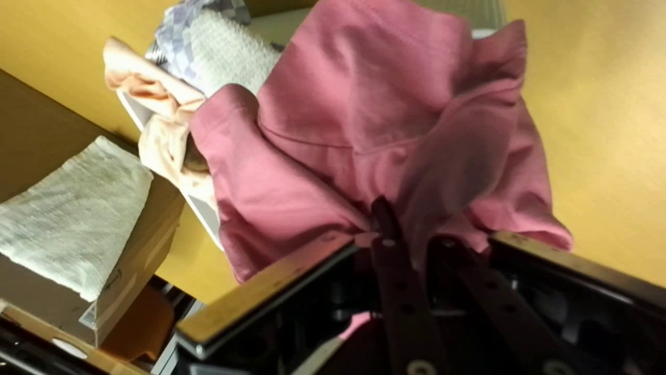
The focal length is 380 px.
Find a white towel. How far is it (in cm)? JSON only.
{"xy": [68, 222], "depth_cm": 58.5}
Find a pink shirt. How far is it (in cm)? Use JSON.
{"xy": [385, 115], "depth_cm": 16.3}
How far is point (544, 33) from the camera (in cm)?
38.4
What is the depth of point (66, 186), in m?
0.62
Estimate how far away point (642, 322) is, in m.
0.09
